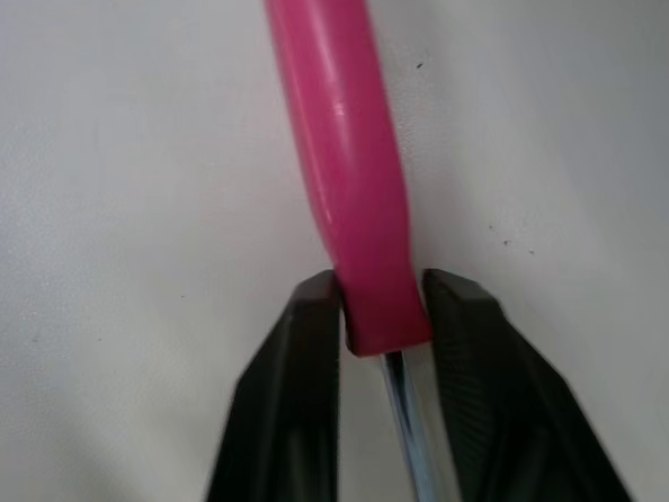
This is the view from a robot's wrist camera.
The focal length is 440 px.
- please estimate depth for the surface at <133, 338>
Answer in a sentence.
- The surface at <133, 338> has a depth from the camera of 4.1 inches.
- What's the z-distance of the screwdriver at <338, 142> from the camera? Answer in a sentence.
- The range from the camera to the screwdriver at <338, 142> is 3.2 inches.
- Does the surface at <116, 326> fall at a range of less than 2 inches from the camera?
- no
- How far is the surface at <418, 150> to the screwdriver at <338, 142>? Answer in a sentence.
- The distance from the surface at <418, 150> to the screwdriver at <338, 142> is 1.1 inches.
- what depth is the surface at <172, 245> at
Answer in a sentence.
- The z-distance from the camera to the surface at <172, 245> is 4.0 inches.
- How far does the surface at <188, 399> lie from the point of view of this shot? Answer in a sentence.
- In this image, the depth of the surface at <188, 399> is roughly 4.0 inches.
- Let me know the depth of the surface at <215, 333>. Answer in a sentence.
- The distance from the camera to the surface at <215, 333> is 4.0 inches.
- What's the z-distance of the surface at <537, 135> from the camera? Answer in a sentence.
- The estimated depth of the surface at <537, 135> from the camera is 3.9 inches.
